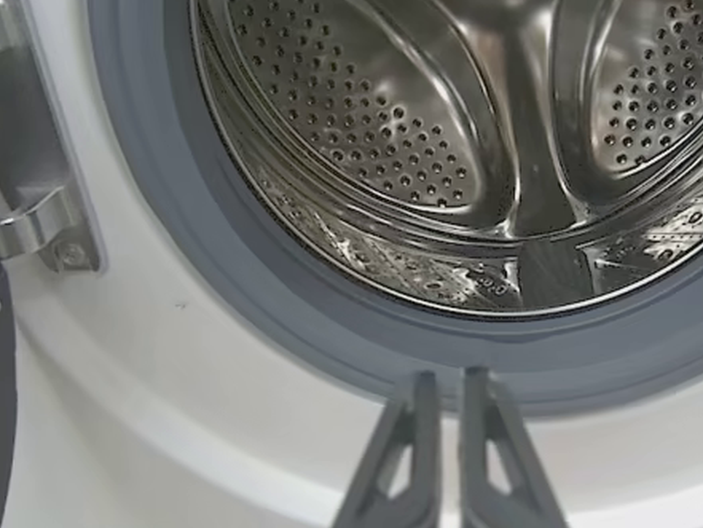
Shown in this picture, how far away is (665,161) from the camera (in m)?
0.708

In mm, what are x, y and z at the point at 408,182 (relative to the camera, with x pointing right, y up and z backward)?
(54, 76, -764)

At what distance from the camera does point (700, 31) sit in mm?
661

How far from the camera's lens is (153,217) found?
1.212 feet

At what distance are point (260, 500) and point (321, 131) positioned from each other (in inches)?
16.54

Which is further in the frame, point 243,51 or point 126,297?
point 243,51

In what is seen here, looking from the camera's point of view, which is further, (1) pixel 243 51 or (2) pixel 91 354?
(1) pixel 243 51

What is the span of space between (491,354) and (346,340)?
79mm

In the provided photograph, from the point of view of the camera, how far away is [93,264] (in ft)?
1.246

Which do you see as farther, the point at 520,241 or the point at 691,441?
the point at 520,241

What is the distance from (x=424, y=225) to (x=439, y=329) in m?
0.344

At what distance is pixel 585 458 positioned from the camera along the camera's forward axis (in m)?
0.397

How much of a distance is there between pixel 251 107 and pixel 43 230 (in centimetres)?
41.9

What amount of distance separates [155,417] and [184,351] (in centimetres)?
4.1

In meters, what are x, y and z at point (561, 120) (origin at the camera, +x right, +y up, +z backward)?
(0.189, 0.130, -0.711)

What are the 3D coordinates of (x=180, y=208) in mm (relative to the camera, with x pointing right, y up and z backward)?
(-74, 23, -360)

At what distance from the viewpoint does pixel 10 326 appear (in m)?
0.336

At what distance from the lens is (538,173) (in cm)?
73.5

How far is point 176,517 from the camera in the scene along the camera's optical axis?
0.427 meters

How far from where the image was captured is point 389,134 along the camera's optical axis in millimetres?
745

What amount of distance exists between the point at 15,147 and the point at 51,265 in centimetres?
5.5
